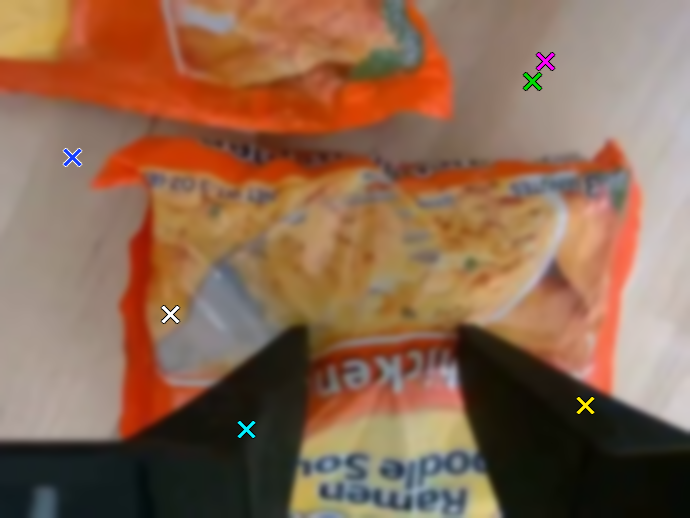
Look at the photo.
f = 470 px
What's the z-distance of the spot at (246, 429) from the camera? 6.0cm.
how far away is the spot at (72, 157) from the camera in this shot 11.1cm.
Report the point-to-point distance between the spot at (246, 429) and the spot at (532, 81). 12.5cm.
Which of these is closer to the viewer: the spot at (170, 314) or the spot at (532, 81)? The spot at (170, 314).
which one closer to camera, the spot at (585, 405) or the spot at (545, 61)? The spot at (585, 405).
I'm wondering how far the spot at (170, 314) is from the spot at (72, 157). 4.8cm.
